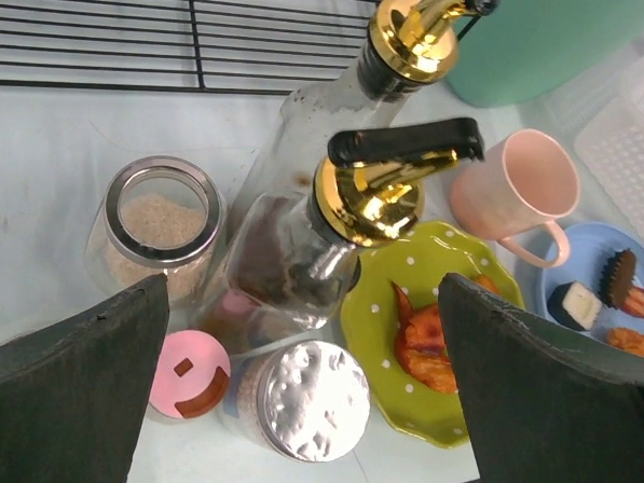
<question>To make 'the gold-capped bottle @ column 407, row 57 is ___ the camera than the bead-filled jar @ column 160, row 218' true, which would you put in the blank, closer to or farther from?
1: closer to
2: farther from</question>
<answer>1</answer>
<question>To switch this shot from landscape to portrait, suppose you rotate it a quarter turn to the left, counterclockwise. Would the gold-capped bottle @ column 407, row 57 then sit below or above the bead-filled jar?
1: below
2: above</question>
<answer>2</answer>
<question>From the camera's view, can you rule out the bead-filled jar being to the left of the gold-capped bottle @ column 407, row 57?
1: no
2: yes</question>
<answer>1</answer>
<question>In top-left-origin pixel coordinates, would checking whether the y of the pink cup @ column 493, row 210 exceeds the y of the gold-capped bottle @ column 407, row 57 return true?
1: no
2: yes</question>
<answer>2</answer>
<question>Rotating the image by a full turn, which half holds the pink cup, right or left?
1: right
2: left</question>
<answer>1</answer>
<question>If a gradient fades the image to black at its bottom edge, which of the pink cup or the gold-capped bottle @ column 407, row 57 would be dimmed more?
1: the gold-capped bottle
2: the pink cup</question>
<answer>2</answer>
